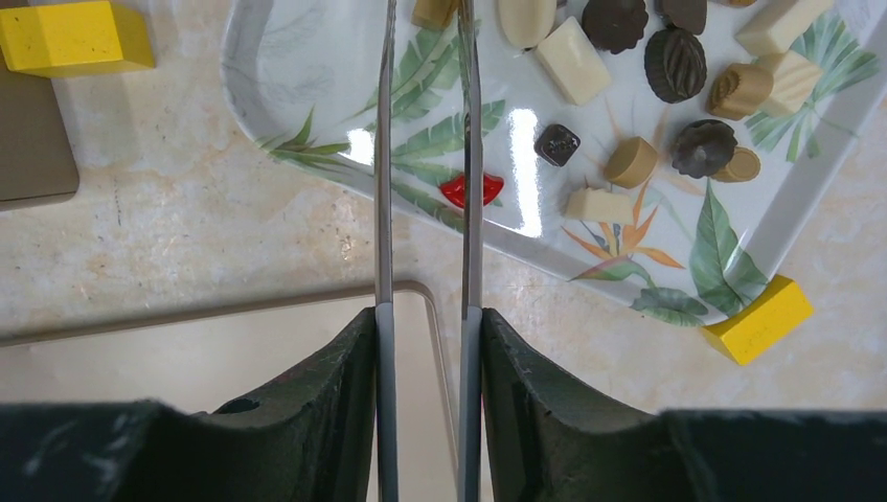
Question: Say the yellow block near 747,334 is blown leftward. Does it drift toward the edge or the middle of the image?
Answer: The middle

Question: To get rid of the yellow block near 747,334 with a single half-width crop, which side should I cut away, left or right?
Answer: Right

